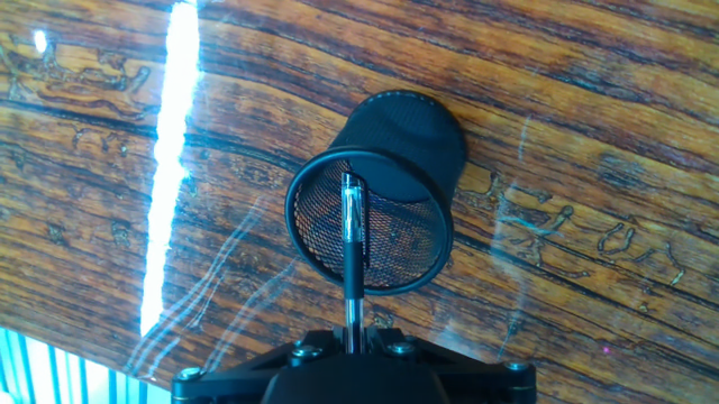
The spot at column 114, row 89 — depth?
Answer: 38.1 cm
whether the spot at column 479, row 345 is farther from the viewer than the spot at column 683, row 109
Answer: yes
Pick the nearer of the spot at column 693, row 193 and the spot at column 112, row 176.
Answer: the spot at column 693, row 193
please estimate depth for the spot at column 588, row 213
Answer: 32.8 cm
